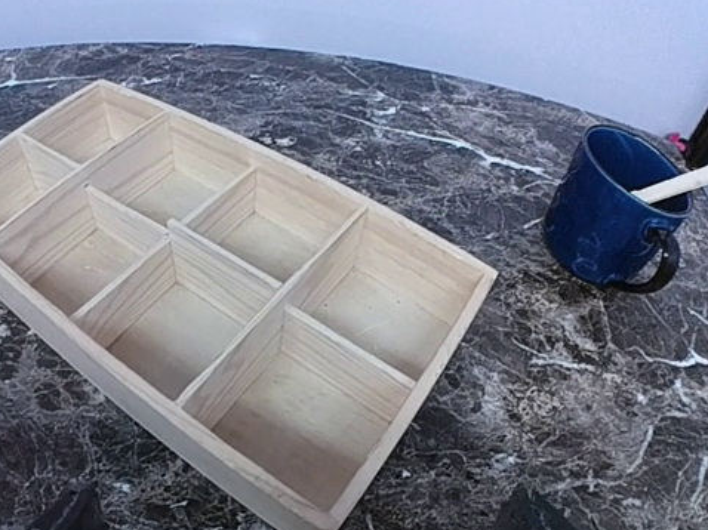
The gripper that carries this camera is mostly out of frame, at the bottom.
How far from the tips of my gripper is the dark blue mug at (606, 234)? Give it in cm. about 29.8 cm
